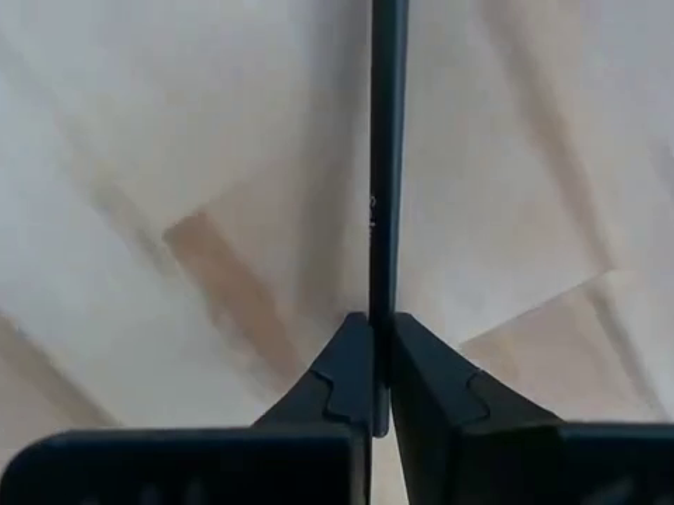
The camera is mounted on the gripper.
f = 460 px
Need depth of point (603, 98) from the camera.
It's about 93 mm away.
Estimate the real-world distance between point (405, 277) and point (83, 256).
Looks like 73 mm.
I want to know how far point (304, 136) is from the camera.
About 94 mm.
What's the distance to point (608, 146) from the camera position?
I'd estimate 97 mm.
How far away from the viewer does point (405, 277) sit?
It's roughly 107 mm from the lens.
